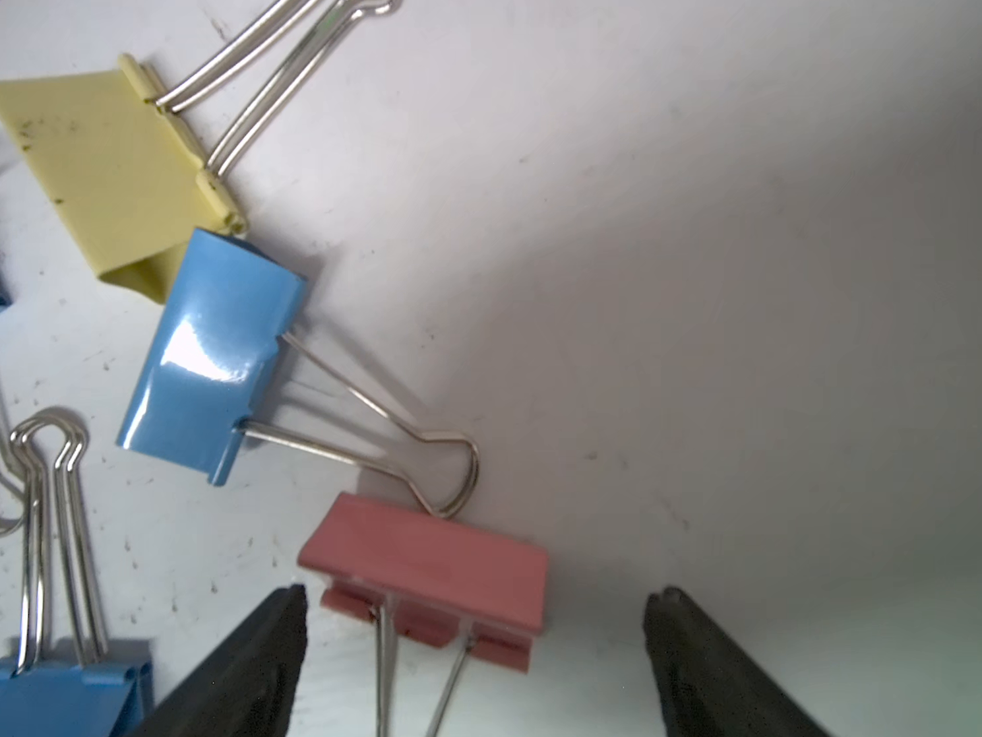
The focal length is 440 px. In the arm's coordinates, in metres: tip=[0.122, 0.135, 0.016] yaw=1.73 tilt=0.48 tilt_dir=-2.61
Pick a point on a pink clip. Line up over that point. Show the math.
Pink clip: at (427, 567)
Spot straight below the gripper: (475, 609)
Offset right in the image: about -0.010 m
Offset up in the image: about 0.010 m
Image right, in the arm's axes = (cos(yaw), sin(yaw)) = (cos(1.73), sin(1.73)) = (-0.159, 0.987)
Image up, in the arm's axes = (-sin(yaw), cos(yaw)) = (-0.987, -0.159)
Move = offset right * image right + offset up * image up = -0.010 * (-0.159, 0.987) + 0.010 * (-0.987, -0.159) = (-0.008, -0.011) m
Goal = tip + move = (0.122, 0.135) + (-0.008, -0.011) = (0.114, 0.124) m
Length of the move = sqrt((-0.008)^2 + (-0.011)^2) = 0.014 m
Lined up before moving (within 0.02 m)? 0.014 < 0.02, so yes
